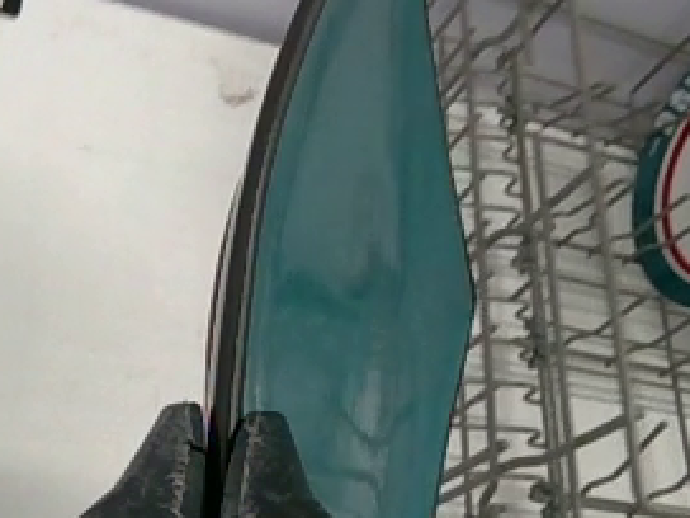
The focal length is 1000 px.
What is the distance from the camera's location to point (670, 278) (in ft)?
2.26

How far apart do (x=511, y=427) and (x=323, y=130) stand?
1.509 ft

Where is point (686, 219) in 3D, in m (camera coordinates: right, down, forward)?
(0.231, -0.026, 0.699)

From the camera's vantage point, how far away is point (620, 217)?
30.61 inches

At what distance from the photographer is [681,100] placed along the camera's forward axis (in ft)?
2.39

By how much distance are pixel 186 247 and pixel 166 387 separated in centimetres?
9.6

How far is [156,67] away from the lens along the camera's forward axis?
67.8cm

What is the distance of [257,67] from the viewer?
28.19 inches

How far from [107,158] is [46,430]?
0.19 meters

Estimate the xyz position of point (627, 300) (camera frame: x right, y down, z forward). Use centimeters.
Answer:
(20.2, 3.1, 73.2)

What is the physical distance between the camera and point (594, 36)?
0.75 m

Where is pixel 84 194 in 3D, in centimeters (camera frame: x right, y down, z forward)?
(-16.1, -4.0, 60.9)

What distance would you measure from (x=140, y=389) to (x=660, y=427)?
323 mm

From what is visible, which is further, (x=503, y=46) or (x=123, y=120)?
(x=503, y=46)

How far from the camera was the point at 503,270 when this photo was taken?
685mm

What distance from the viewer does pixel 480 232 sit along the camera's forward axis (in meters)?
0.68

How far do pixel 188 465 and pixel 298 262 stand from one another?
70mm

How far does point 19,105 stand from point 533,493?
396 mm

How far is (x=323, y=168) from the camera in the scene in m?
0.18
